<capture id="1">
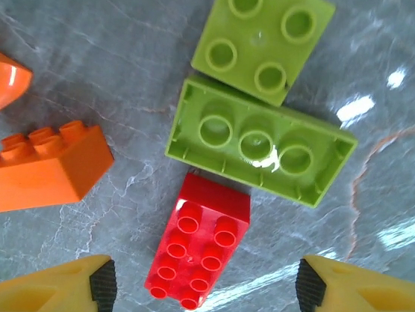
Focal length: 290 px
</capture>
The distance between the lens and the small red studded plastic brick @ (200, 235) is 12.5 cm.
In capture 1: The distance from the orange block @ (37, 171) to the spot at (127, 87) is 4.6 cm.
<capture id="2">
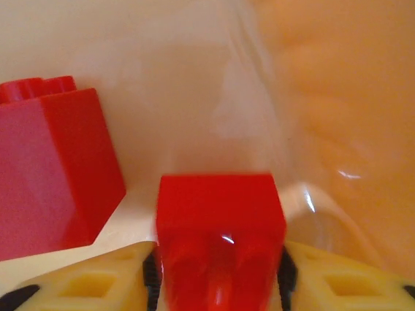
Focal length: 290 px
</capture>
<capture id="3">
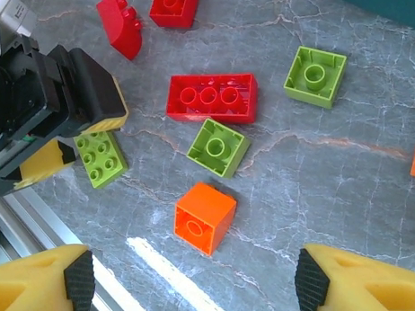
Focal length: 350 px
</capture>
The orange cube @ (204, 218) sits 22.9 cm from the camera.
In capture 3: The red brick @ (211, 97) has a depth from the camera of 26.1 cm.
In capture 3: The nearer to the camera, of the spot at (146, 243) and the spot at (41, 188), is the spot at (146, 243).
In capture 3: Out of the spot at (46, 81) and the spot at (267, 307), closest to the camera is the spot at (46, 81).
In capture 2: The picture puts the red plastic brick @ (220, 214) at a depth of 7.9 cm.
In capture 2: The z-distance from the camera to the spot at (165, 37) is 9.2 cm.
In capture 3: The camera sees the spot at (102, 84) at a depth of 23.4 cm.
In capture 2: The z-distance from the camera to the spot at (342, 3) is 8.7 cm.
